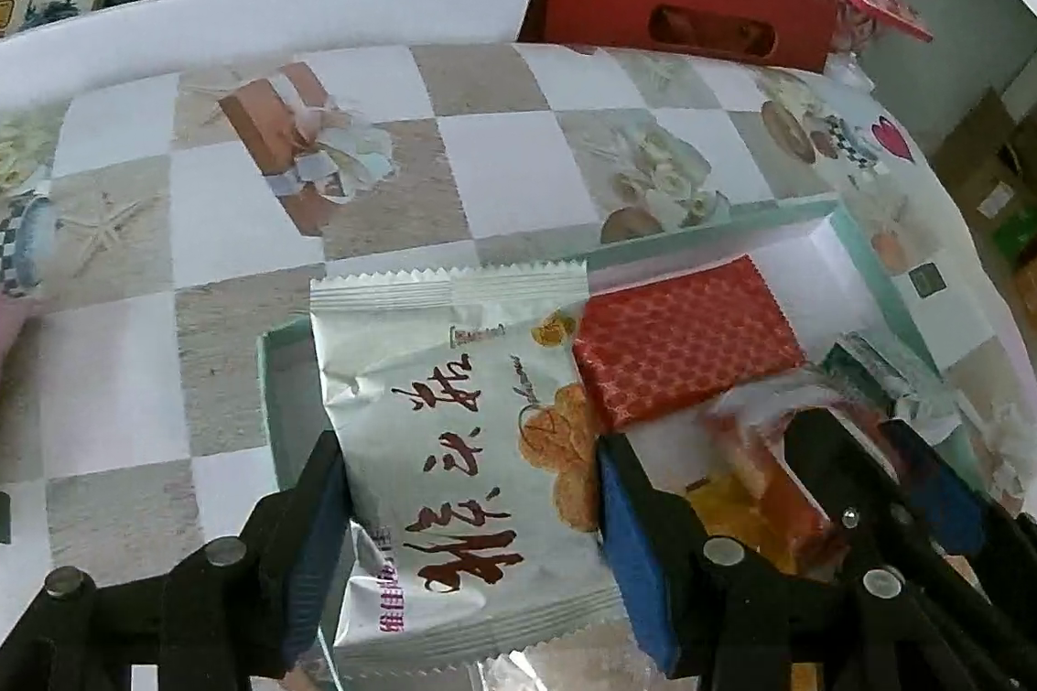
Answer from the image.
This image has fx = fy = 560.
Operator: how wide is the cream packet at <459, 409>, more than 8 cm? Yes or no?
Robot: no
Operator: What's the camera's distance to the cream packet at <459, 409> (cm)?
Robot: approximately 11.2 cm
